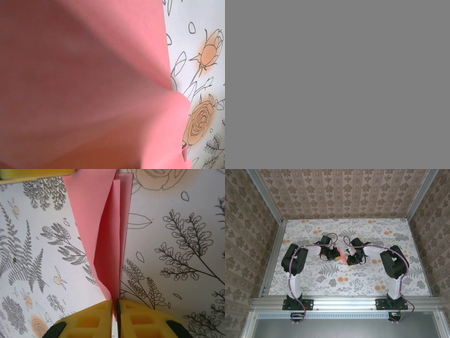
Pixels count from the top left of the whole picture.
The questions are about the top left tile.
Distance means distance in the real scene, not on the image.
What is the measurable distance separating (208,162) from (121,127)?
0.329 ft

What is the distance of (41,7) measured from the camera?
49 mm

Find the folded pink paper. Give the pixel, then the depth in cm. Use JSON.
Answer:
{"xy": [53, 65], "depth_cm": 5.4}

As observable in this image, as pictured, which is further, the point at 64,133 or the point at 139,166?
the point at 139,166

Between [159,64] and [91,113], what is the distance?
30 mm

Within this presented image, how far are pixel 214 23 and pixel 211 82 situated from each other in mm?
30

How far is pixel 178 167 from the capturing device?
0.369ft

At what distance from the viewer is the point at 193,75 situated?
0.097 metres

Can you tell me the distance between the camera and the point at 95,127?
0.067m

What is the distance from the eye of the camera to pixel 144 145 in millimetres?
85

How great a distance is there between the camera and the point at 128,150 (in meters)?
0.080

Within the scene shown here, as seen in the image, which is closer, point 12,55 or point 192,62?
point 12,55

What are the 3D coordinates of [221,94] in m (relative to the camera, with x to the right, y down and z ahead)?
(0.063, 0.006, 0.122)

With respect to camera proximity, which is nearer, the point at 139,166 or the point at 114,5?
the point at 114,5

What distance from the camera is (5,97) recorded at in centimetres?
5.0

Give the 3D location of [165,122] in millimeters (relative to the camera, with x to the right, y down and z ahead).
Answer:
(22, 16, 89)

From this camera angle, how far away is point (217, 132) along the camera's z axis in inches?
5.34
